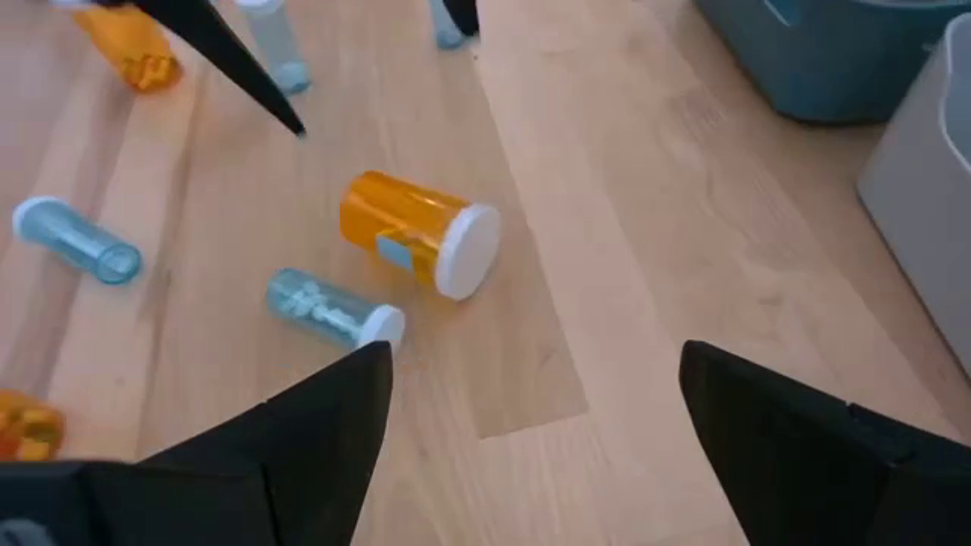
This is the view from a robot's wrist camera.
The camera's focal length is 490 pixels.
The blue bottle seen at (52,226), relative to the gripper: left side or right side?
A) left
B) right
A
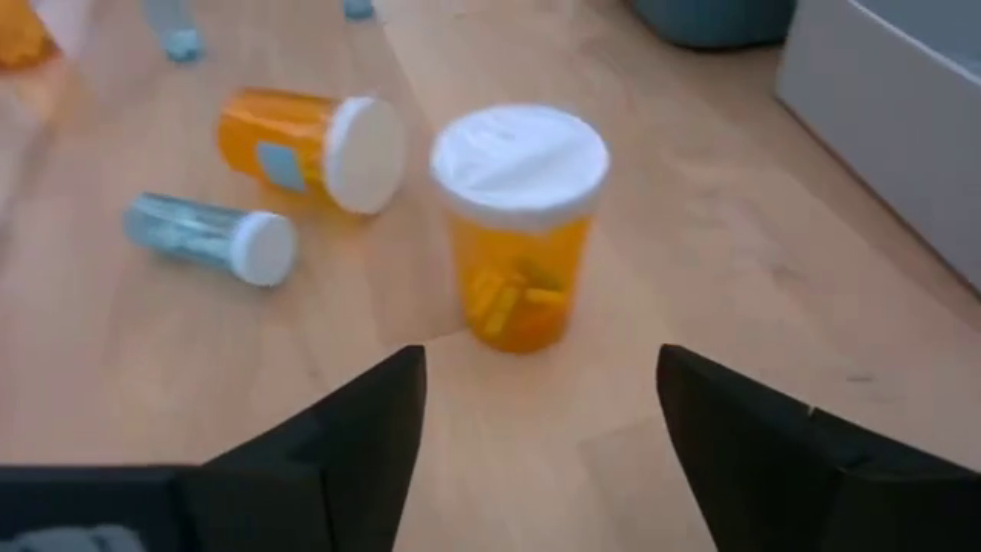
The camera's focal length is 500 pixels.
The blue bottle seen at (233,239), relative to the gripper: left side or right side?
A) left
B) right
A
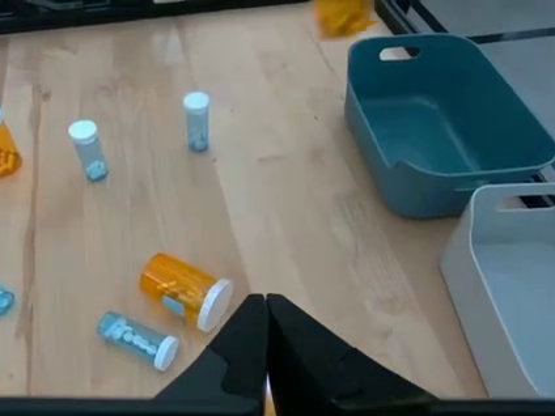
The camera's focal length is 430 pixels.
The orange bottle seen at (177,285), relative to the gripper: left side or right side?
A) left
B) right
A
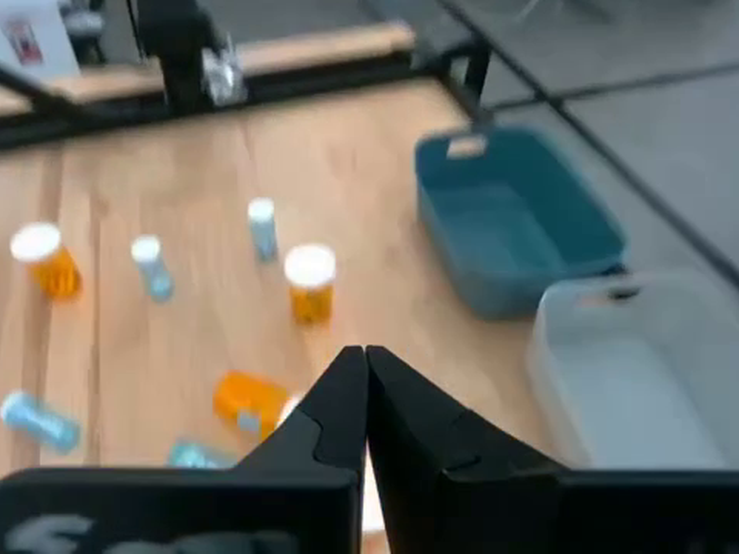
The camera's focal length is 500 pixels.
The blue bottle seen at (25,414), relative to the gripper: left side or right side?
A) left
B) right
A
